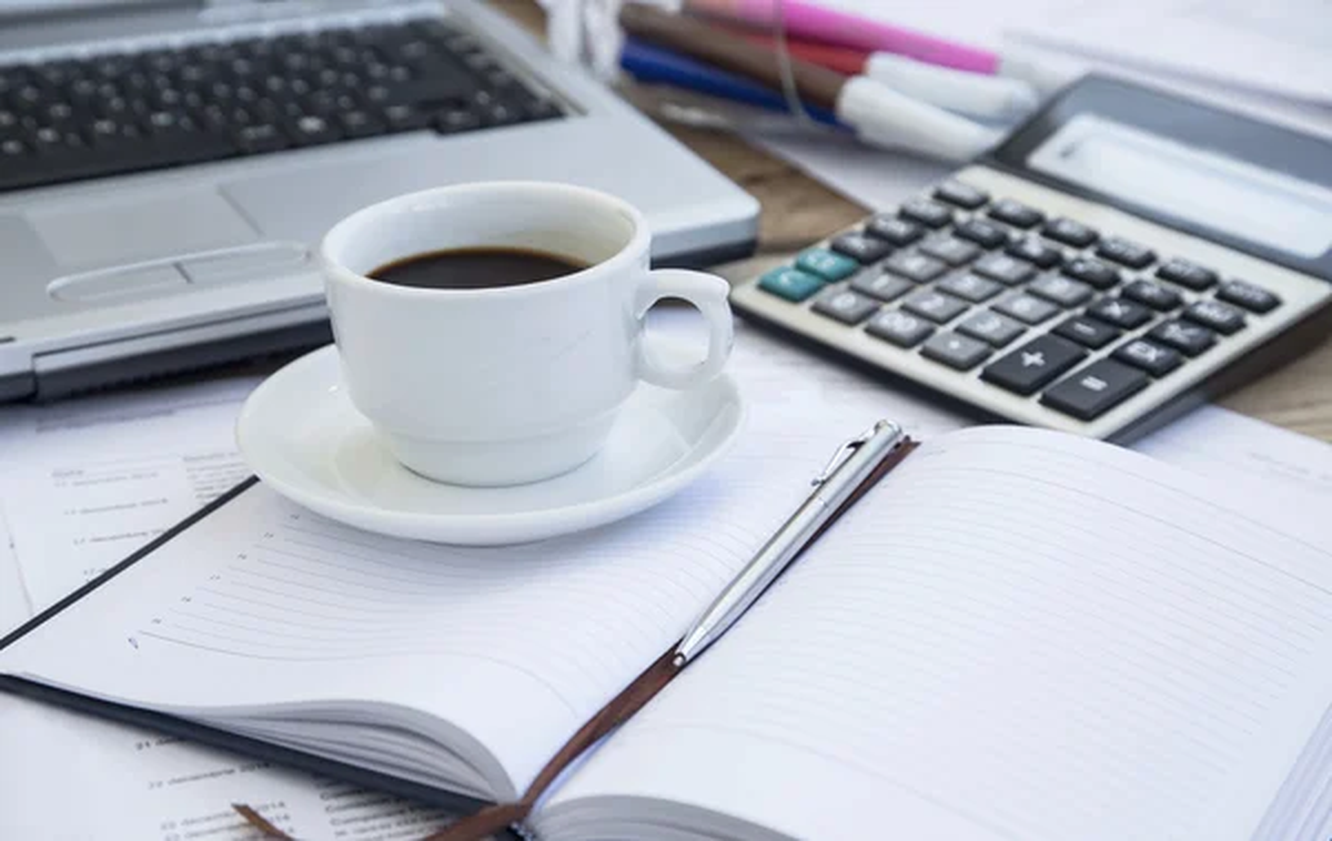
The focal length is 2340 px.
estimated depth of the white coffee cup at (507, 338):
63.5 cm
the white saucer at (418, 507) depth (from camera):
65.7 cm
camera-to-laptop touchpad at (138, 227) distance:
79.2 cm
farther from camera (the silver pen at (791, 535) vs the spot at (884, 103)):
the spot at (884, 103)
